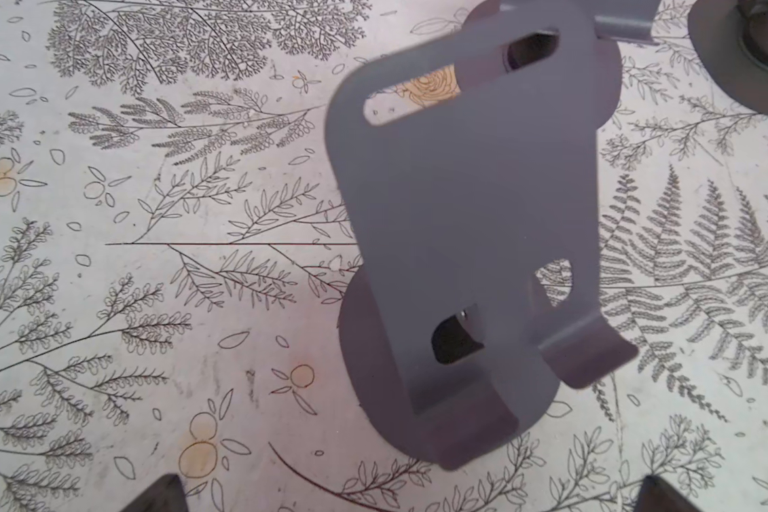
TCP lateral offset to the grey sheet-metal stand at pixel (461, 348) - 13 millimetres right
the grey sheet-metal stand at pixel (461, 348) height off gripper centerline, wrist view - 13 millimetres up
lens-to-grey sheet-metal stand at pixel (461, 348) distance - 115 millimetres
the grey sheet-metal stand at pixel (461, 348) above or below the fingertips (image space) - above
